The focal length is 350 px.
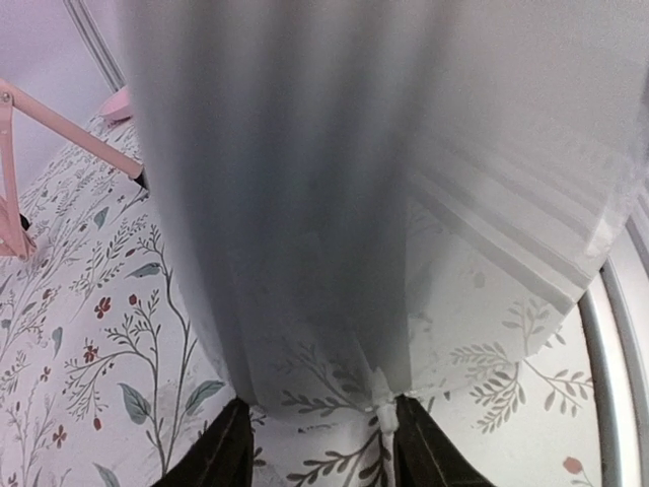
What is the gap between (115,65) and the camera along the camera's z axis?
2.146ft

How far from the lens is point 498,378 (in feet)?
0.382

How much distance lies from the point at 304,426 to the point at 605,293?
0.482 feet

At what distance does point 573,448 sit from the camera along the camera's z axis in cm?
8.8

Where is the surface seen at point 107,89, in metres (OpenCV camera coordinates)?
(-0.514, -0.359, 0.669)

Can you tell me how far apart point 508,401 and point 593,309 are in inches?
2.35

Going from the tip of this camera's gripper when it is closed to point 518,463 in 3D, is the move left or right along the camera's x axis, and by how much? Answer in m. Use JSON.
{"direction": "right", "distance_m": 0.071}

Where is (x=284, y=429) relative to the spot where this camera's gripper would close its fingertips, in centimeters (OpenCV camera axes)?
(-1.6, 2.6, 3.2)

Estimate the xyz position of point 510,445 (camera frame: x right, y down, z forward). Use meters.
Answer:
(0.069, 0.076, 0.098)

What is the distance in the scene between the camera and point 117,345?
0.581 ft

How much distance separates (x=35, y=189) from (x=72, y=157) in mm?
84

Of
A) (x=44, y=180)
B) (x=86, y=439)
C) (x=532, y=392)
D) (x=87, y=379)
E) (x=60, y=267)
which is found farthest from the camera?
(x=44, y=180)

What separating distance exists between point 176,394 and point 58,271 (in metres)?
0.200

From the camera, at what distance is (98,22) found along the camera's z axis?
1.874 feet

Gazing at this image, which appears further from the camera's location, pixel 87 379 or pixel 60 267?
pixel 60 267

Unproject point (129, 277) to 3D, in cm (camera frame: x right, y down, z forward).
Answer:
(-13.4, 2.6, 21.5)

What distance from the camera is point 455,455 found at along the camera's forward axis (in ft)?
0.202

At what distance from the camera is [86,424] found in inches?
5.66

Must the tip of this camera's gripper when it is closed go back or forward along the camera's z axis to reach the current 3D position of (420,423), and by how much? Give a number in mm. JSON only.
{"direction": "back", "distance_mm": 18}

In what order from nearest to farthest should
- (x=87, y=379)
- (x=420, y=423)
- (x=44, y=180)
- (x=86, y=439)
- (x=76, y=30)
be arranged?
(x=420, y=423), (x=86, y=439), (x=87, y=379), (x=44, y=180), (x=76, y=30)

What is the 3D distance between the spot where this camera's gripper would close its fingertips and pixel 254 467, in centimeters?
5.4

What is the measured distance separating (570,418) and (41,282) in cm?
38.6

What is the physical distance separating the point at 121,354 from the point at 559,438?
8.66 inches

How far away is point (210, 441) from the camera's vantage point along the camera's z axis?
68 millimetres

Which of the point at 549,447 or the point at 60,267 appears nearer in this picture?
the point at 549,447

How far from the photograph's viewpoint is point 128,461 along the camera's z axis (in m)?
0.127
